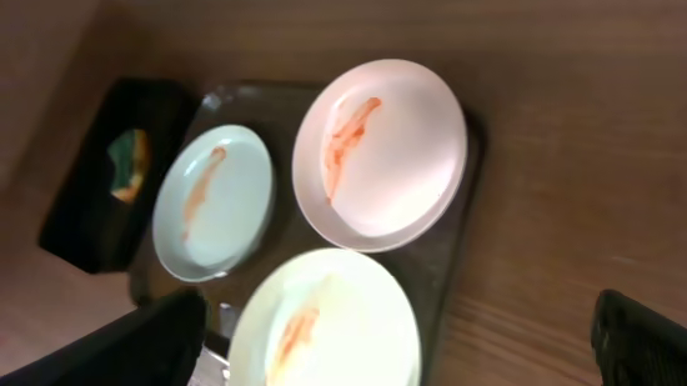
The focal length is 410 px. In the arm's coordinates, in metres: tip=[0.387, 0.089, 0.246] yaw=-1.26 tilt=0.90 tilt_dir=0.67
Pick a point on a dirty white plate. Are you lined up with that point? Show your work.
Dirty white plate: pixel (379, 161)
Spot straight below the gripper: (531, 323)
Offset right in the picture ≈ -0.127 m
Offset up in the picture ≈ 0.149 m
Picture right, in the arm's axes = (cos(yaw), sin(yaw)) = (cos(-1.26), sin(-1.26)) = (0.306, -0.952)
Picture up, in the arm's axes = (-sin(yaw), cos(yaw)) = (0.952, 0.306)
Move = offset right × picture right + offset up × picture up = -0.127 × (0.306, -0.952) + 0.149 × (0.952, 0.306) = (0.103, 0.166) m
New position = tip + move = (0.387, 0.089) + (0.103, 0.166) = (0.490, 0.255) m
Distance to move = √(0.103² + 0.166²) = 0.195 m
Lined up (within 0.02 m)? 0.195 ≥ 0.02, so no
